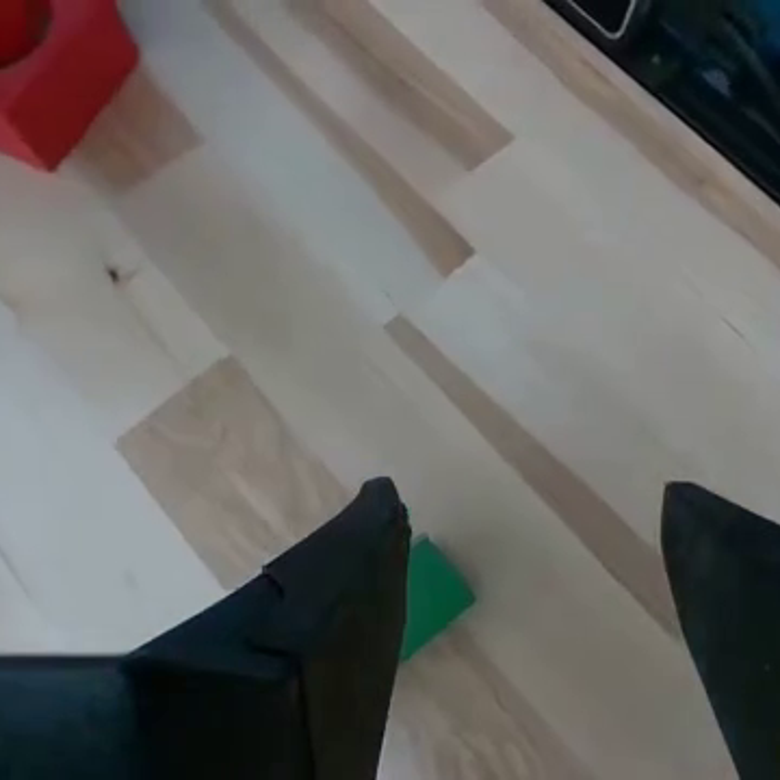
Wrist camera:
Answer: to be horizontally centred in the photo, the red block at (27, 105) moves right.
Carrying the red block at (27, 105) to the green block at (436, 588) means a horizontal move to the right in the frame.
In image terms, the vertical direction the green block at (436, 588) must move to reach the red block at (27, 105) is up.
